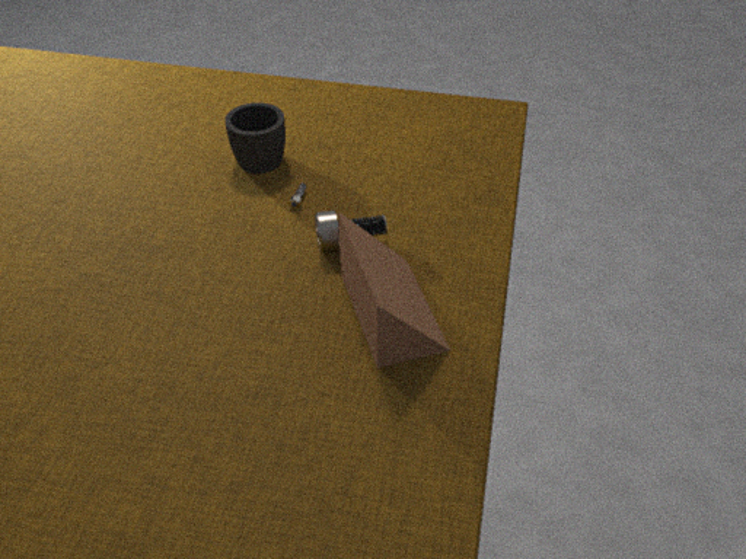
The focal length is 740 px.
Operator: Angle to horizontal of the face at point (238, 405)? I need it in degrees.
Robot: 0
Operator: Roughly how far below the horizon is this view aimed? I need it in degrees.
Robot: 45
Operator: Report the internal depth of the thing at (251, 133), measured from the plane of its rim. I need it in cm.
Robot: 4
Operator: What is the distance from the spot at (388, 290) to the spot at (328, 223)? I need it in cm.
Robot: 9
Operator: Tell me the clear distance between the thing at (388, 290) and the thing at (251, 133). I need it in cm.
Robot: 13
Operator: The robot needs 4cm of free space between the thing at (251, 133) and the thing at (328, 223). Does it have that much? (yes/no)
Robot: yes
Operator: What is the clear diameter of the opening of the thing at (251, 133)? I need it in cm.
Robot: 4
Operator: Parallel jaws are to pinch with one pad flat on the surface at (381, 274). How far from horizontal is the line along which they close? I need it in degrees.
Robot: 41
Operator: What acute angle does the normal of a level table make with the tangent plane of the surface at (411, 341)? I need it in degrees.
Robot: 0
